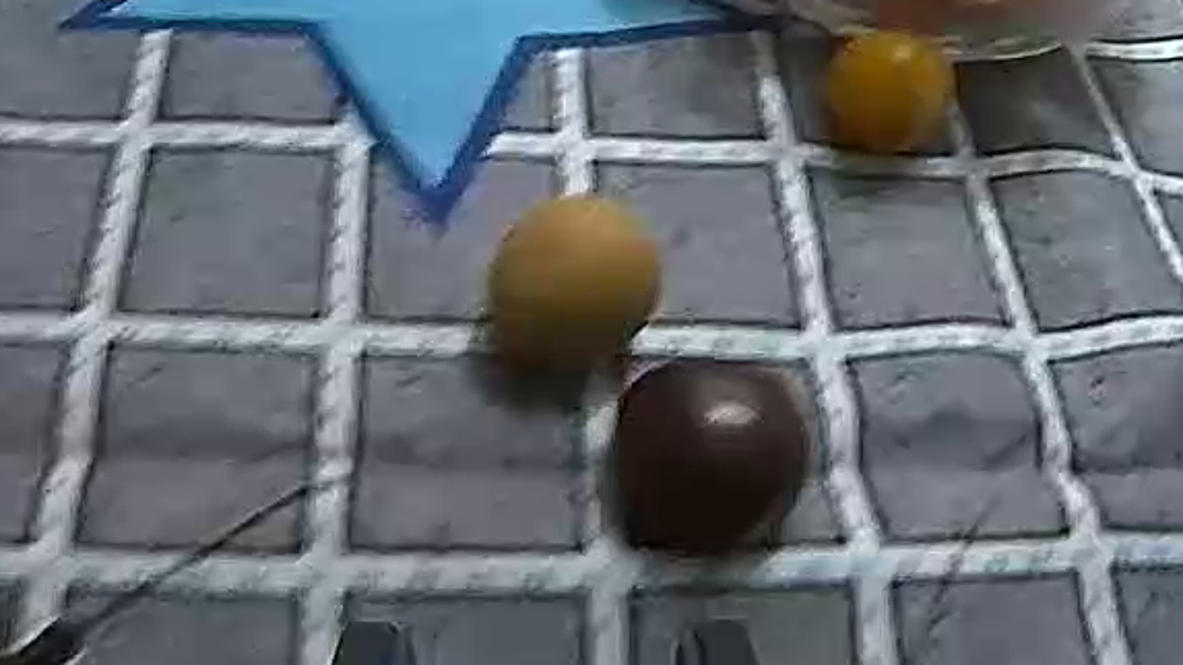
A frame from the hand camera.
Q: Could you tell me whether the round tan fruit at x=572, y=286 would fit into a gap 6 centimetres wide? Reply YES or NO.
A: YES
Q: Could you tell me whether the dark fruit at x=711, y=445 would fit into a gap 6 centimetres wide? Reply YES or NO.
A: YES
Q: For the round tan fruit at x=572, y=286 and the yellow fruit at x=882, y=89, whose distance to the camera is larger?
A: the yellow fruit
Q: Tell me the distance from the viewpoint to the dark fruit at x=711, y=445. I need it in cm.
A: ~16.8 centimetres
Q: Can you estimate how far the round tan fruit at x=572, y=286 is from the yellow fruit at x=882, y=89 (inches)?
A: ~3.2 inches
